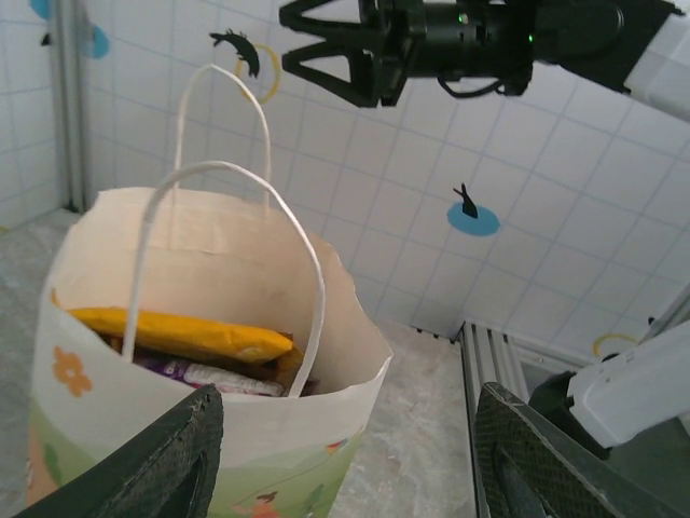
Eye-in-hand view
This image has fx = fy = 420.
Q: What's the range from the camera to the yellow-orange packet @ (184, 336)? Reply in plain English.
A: Depth: 24.1 cm.
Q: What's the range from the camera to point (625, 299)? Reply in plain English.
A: Depth: 68.4 cm.
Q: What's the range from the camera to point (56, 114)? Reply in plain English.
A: Depth: 66.4 cm.
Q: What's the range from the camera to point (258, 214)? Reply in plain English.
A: Depth: 34.2 cm.
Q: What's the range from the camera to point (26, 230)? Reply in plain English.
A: Depth: 63.4 cm.
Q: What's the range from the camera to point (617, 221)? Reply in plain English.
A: Depth: 63.0 cm.
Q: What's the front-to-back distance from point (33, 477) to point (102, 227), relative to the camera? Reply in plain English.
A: Point (102, 227) is farther by 5.6 cm.
